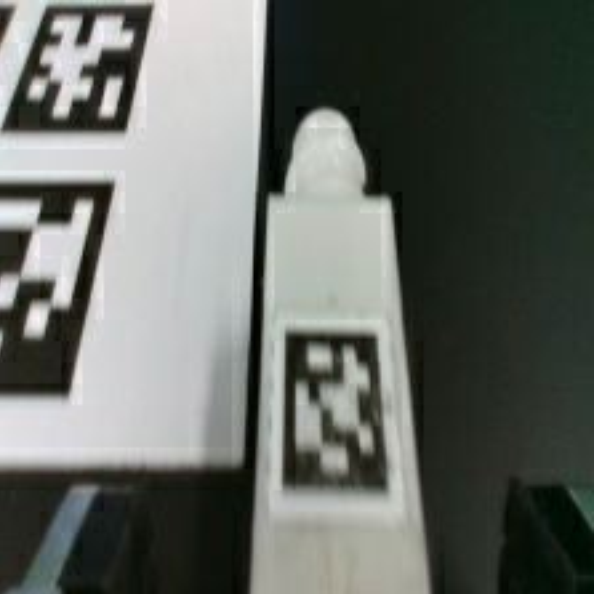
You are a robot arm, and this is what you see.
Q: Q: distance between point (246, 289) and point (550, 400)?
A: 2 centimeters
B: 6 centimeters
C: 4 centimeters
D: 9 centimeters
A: D
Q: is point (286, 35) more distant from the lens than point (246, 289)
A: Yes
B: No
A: A
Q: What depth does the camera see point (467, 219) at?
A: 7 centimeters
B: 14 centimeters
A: B
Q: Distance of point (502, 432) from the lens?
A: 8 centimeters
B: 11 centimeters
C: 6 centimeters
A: B
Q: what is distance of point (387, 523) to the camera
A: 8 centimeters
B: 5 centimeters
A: A
